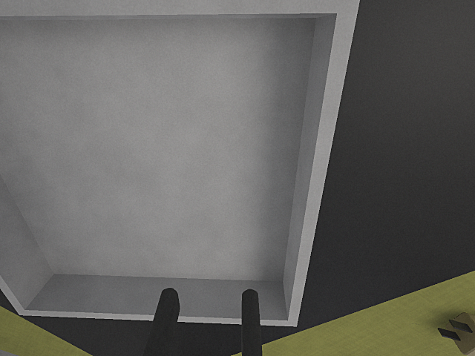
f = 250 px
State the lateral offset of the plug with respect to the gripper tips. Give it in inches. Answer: 7.6 in to the right.
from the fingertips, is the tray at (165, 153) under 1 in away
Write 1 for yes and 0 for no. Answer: 0
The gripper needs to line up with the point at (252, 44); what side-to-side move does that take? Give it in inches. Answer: 0.7 in to the right.
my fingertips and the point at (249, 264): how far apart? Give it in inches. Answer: 3.6 in.
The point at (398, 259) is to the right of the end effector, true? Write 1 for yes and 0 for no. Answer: 1
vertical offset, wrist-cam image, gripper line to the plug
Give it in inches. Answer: 4.8 in down.
